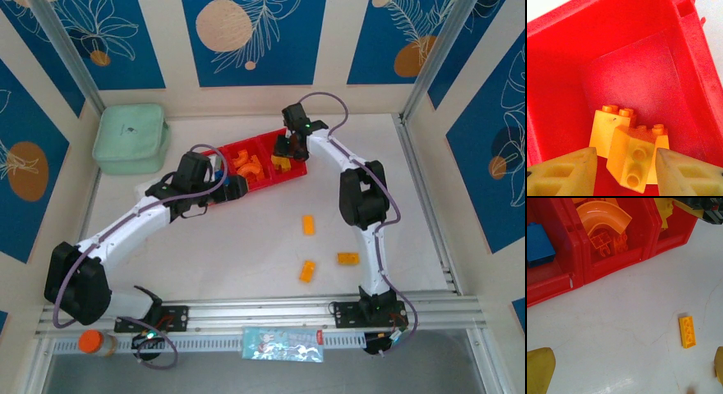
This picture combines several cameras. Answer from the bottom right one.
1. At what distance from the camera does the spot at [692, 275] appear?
0.383 m
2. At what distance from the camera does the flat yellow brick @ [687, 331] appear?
0.333 m
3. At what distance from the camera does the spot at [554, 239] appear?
0.196 m
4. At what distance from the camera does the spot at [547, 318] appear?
0.216 m
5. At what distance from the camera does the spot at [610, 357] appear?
0.254 m
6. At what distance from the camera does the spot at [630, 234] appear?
0.265 m
